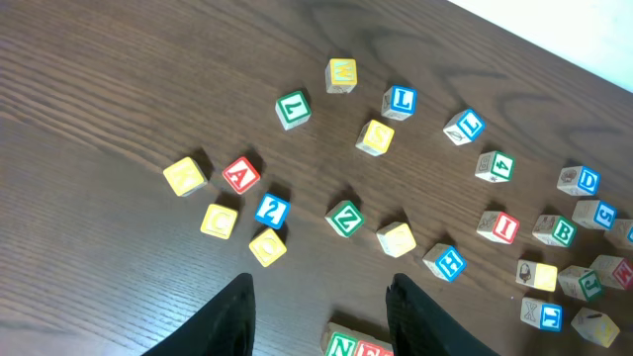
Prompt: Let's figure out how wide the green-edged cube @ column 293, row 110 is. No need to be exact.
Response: 3 cm, roughly.

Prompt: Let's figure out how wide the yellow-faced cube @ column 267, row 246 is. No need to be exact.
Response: 3 cm, roughly.

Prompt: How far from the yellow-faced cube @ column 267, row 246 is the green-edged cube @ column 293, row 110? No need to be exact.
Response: I get 15 cm.

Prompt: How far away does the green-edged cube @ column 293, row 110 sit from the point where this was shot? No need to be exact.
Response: Depth: 35 cm.

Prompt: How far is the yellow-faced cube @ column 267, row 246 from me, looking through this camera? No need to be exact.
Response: 34 cm or so.

